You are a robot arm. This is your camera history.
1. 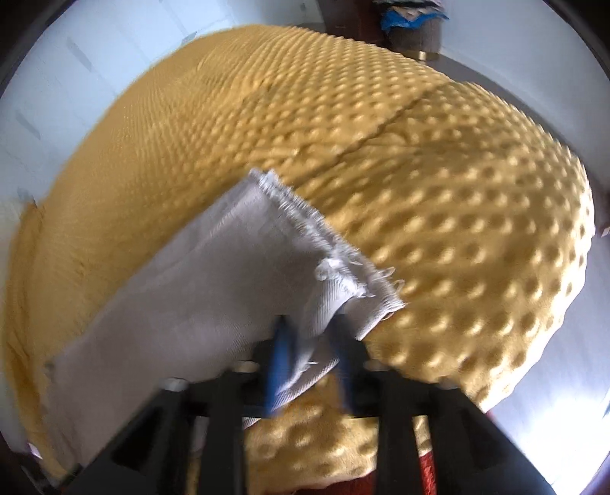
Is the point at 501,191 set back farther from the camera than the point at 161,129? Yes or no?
no
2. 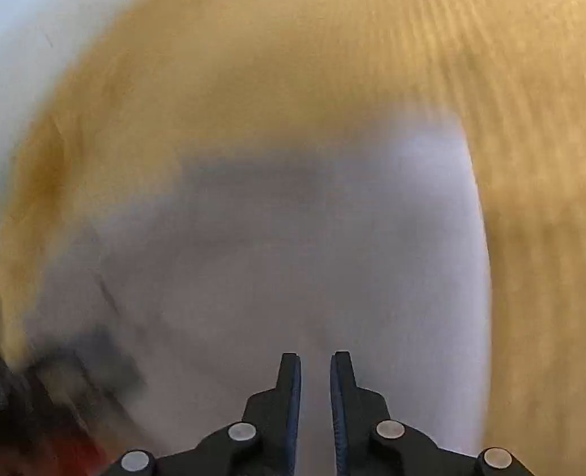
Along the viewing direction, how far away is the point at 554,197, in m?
0.177
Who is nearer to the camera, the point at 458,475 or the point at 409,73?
point at 458,475
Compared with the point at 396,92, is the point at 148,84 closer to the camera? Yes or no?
no
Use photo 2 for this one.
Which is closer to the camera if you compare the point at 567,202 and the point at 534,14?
point at 567,202
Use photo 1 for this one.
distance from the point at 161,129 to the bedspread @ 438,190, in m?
0.458
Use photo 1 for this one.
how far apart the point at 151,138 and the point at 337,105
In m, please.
0.362
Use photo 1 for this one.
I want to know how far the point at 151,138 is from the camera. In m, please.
0.337
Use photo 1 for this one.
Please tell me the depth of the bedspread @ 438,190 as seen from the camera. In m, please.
0.147
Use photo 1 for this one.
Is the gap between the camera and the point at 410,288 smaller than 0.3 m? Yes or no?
yes
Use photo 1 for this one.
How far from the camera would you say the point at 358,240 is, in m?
0.156
